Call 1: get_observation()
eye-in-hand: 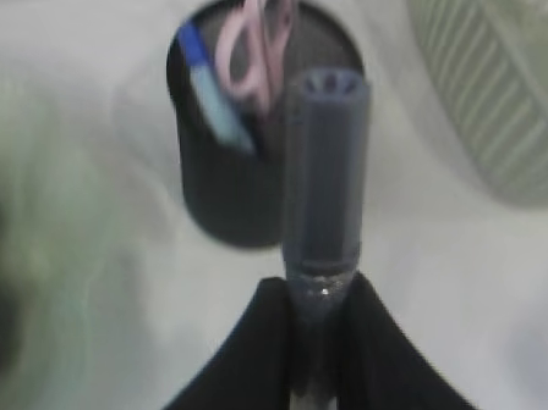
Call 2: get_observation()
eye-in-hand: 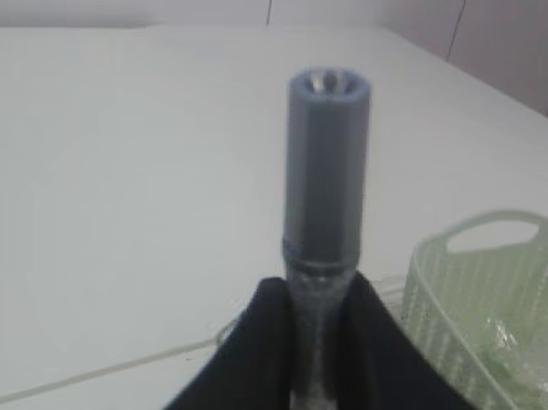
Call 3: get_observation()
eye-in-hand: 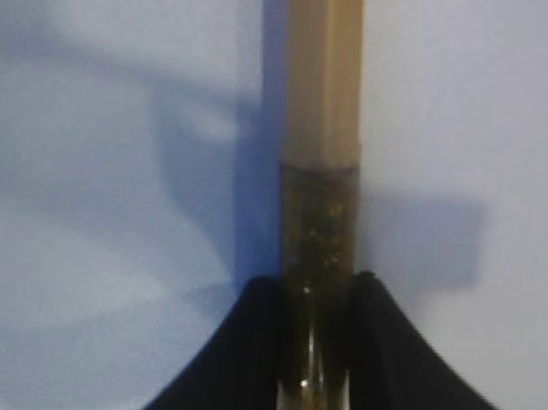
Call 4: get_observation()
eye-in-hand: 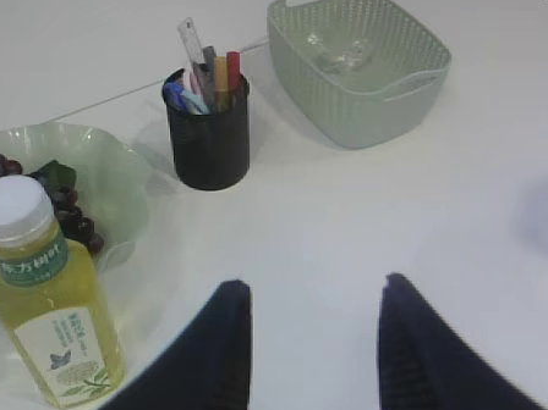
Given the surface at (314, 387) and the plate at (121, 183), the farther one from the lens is the plate at (121, 183).
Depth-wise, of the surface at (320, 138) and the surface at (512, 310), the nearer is the surface at (512, 310).
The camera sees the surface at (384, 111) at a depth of 628 mm.
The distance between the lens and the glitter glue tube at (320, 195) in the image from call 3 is 102 mm.
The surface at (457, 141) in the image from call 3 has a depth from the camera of 112 mm.
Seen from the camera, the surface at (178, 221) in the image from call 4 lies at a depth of 597 mm.
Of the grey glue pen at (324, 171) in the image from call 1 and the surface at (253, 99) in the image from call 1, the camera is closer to the grey glue pen at (324, 171) in the image from call 1.
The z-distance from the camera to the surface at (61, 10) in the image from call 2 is 797 mm.
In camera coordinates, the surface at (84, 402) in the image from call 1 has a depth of 296 mm.
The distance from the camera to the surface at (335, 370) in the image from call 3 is 114 mm.
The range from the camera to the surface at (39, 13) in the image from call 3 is 95 mm.
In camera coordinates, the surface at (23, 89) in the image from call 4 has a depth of 726 mm.
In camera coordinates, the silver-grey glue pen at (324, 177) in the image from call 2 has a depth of 97 mm.
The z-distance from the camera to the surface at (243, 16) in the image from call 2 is 904 mm.
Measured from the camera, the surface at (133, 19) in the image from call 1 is 382 mm away.
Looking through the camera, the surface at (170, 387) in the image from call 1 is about 301 mm away.
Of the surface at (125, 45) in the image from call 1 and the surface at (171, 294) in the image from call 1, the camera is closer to the surface at (171, 294) in the image from call 1.
